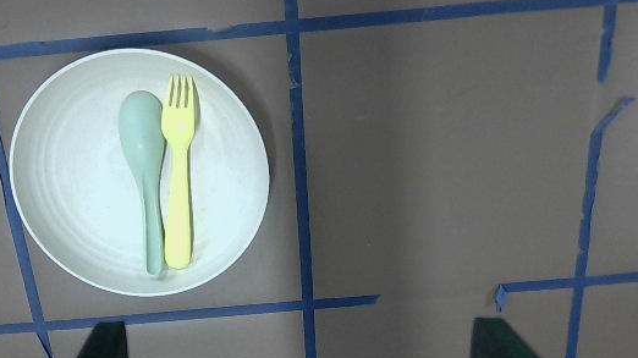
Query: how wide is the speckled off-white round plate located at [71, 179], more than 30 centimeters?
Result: No
